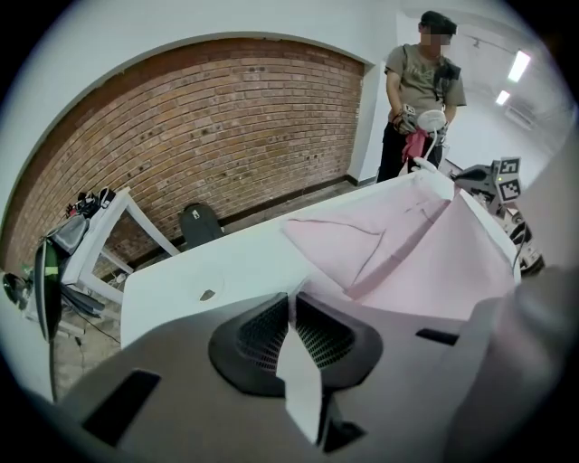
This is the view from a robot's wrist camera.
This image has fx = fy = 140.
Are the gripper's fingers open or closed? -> The gripper looks closed, with its fingers close together at the center.
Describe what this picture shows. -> A wide-angle gripper view shows pink fabric spread on a white table, with a person in a cap standing at the far end, a brick wall behind and a white chair or stool to the left.
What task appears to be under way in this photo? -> Handling or folding pink cloth
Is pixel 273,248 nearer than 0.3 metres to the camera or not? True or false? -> true
